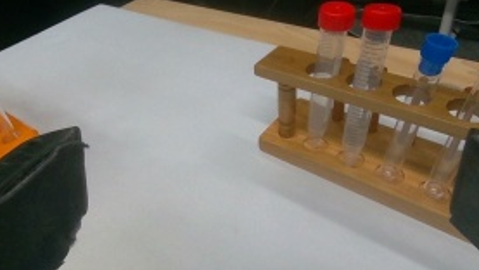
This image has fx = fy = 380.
To set a block down between the blue cap at [440, 47] and the red cap at [336, 11] in the image, which side of the blue cap at [440, 47] should it go on, right or left?
left
A person facing the same way as the camera: which side of the red cap at [336, 11] is the blue cap at [440, 47] on for them, left or right?
right
